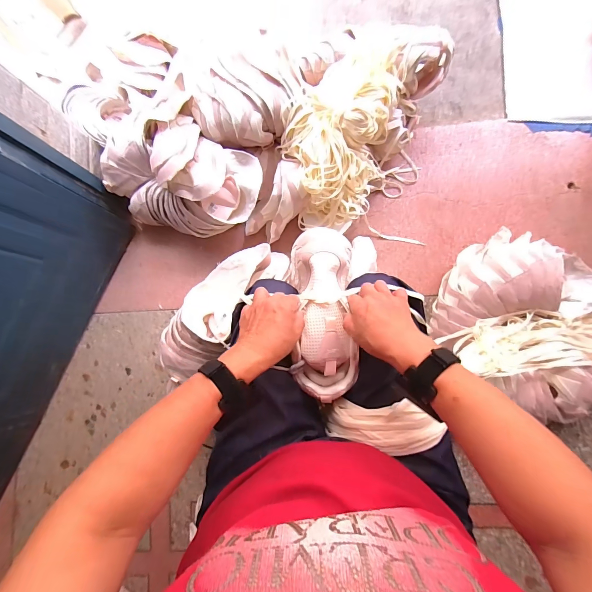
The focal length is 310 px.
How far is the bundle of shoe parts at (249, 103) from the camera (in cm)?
75.7
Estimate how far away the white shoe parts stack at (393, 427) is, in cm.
43.6
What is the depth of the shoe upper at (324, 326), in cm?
47.5
